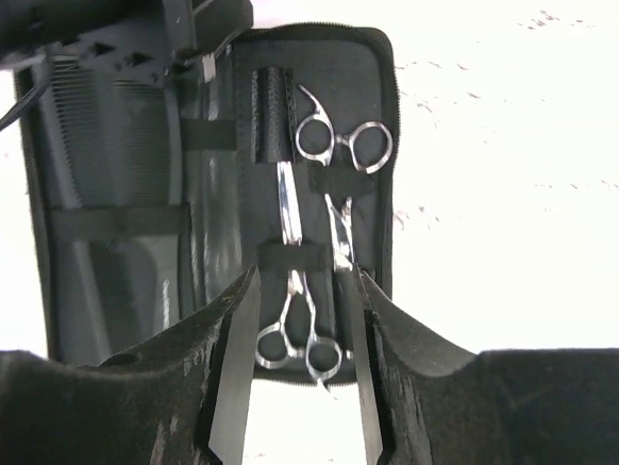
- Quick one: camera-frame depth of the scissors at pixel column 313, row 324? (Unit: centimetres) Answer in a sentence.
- The scissors at pixel column 313, row 324 lies at roughly 26.4 centimetres from the camera.
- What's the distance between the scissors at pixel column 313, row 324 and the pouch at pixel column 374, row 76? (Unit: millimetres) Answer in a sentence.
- The direct distance between the scissors at pixel column 313, row 324 and the pouch at pixel column 374, row 76 works out to 154 millimetres.
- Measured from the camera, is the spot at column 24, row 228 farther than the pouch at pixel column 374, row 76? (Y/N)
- Y
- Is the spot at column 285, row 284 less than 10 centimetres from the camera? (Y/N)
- N
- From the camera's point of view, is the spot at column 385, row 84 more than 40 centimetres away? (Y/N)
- N
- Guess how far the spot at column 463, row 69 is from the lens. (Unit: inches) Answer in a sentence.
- The distance from the camera to the spot at column 463, row 69 is 9.4 inches.
